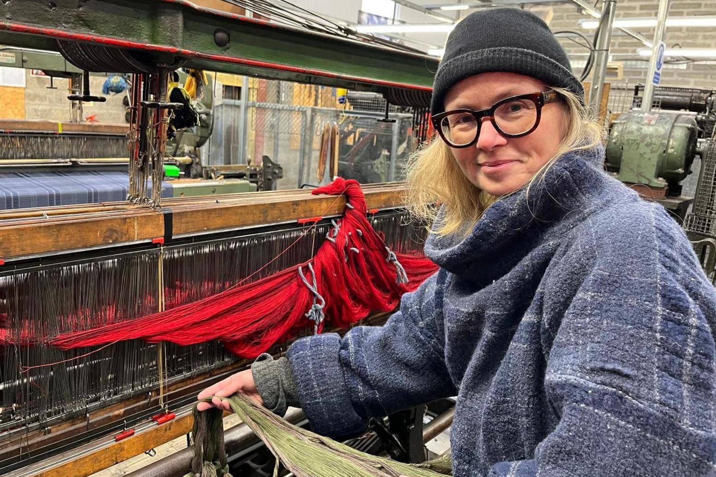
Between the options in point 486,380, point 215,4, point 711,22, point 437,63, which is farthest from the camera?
point 215,4

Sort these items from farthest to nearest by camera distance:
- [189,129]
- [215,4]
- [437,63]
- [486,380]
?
[215,4] > [189,129] > [437,63] > [486,380]

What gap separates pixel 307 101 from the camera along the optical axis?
8.89 meters

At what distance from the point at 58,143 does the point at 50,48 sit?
106 inches

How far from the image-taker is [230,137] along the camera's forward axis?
7.93 meters

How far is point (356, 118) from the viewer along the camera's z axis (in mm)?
7230

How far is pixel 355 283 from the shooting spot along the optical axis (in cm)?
218

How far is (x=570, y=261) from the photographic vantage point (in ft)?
2.68

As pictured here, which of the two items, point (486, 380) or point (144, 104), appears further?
point (144, 104)

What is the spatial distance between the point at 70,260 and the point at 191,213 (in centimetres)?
36

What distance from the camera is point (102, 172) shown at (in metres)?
3.84

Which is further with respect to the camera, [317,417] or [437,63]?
[437,63]

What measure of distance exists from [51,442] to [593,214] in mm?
1491

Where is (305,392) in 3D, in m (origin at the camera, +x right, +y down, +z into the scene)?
(-0.13, 0.38, 1.37)

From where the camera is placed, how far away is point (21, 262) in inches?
53.9

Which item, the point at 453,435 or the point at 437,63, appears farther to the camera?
the point at 437,63

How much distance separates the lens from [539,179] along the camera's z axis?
93 centimetres

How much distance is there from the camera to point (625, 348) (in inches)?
28.0

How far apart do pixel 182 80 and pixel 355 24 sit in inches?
200

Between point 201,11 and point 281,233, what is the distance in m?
0.78

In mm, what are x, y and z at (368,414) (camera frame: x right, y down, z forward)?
(28, 448, 1409)

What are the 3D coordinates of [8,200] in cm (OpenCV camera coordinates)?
(-176, -19, 281)

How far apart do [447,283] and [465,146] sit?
1.14 feet
